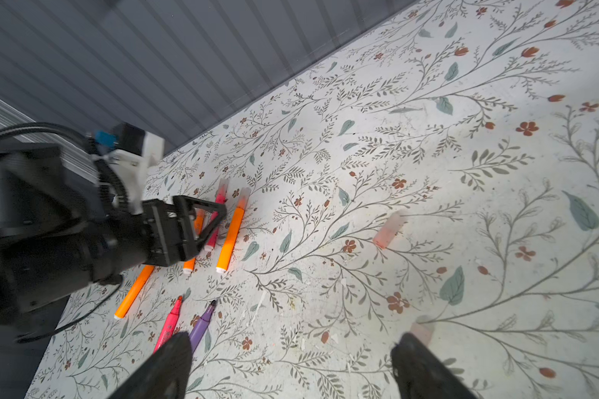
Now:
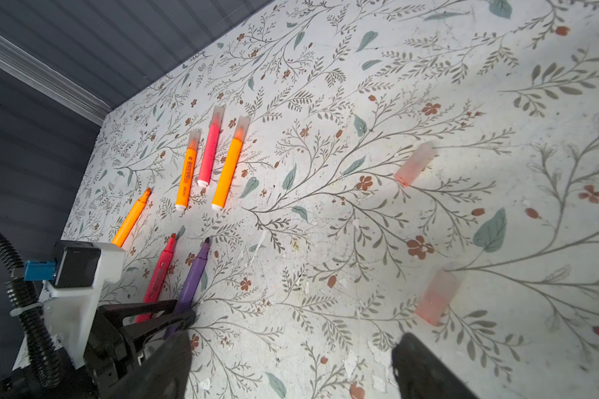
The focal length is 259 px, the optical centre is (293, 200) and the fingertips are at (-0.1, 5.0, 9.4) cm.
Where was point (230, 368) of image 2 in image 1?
out of view
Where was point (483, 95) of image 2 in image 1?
[437, 173]
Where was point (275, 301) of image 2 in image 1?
[274, 359]
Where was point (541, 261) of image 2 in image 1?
[494, 311]
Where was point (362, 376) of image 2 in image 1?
out of view
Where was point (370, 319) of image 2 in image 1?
[359, 372]
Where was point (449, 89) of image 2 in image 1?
[412, 168]
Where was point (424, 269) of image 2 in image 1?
[402, 322]
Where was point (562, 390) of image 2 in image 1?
out of view
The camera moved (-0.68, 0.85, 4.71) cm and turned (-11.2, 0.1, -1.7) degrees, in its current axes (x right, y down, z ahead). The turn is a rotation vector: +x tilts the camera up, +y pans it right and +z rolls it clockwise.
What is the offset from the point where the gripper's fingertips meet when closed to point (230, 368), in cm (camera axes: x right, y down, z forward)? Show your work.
Same point in image 1: out of view, so can't triangulate
Depth by eye: about 25.8 cm
Right of the camera: about -6.2 cm
Down from the camera: about 15.8 cm
Offset = (right, down, depth) - fingertips = (-6.2, 15.8, 25.8) - (-0.1, 5.0, 9.4) = (-6.1, 10.8, 16.4) cm
If I closed now, would that point be between the fingertips? no
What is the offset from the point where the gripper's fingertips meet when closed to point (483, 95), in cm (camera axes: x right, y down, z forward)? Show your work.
Same point in image 1: (437, 173)
Lens distortion: small
Without the rotation = (437, 173) rotated by (11.2, -0.1, 1.7) degrees = (444, 125)
Shift in x = 444 - 483 = -39 px
Pixels from centre = 444 - 293 = 151 px
Depth = (focal length * move right - pixels from centre * move ahead) / shift = (259 * (-0.68) - 151 * 4.71) / (-39) = (-176.12 - 711.21) / (-39) = -887.33 / (-39) = 22.8 cm
Right of the camera: about 16.9 cm
Down from the camera: about -8.7 cm
Offset = (right, down, depth) - fingertips = (16.9, -8.7, 22.8) - (-0.1, 5.0, 9.4) = (17.0, -13.7, 13.4) cm
If I closed now, would that point be between the fingertips? no
